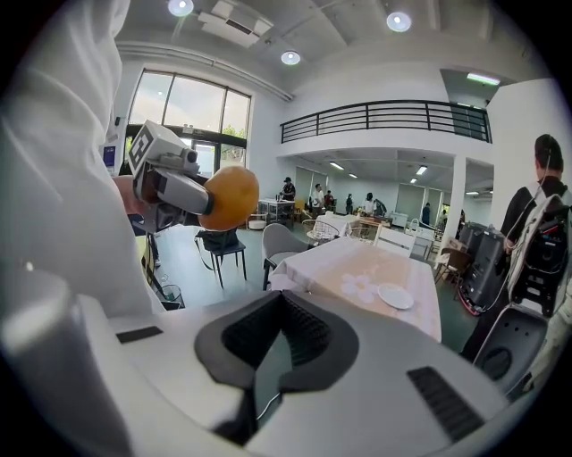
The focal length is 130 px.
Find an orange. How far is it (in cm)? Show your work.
Location: (230, 197)
Endpoints: (225, 230), (236, 165)
Apparent span = √((236 − 225)² + (230 − 165)²) = 66 px
Real span ≈ 7.4 cm
Distance from the camera = focal length × real span ÷ apparent span = 130 × 7.4 ÷ 66 = 14.6 cm
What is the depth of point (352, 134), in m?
2.98
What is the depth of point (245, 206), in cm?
14.8
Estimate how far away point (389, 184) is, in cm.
531.6
